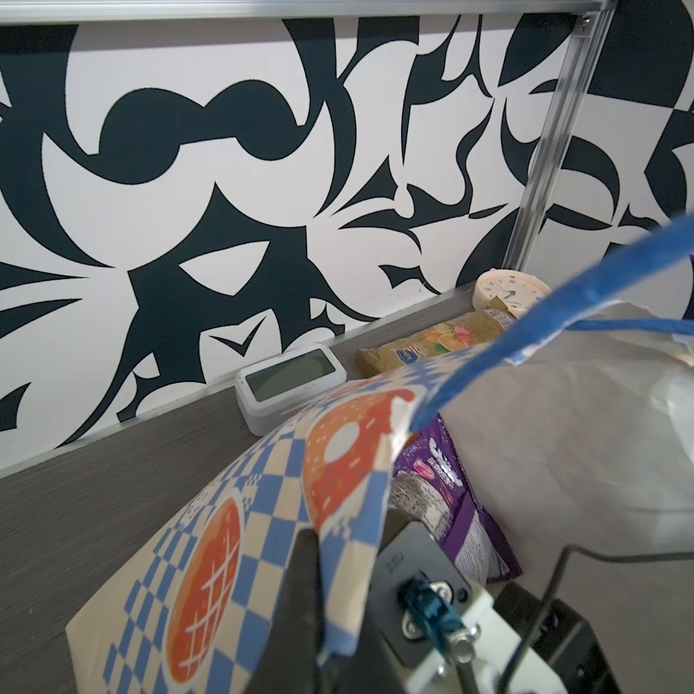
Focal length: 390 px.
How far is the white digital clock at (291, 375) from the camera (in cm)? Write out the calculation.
Actual span ≈ 14.3 cm
Opposite edges: (240, 410), (330, 350)
Apparent span = sqrt((330 - 240)^2 + (410 - 350)^2) = 108 px
Distance = focal length * actual span / apparent span = 390 * 14.3 / 108 = 51.6 cm
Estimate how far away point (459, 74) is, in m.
0.559
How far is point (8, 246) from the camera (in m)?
0.375
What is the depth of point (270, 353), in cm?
62.1
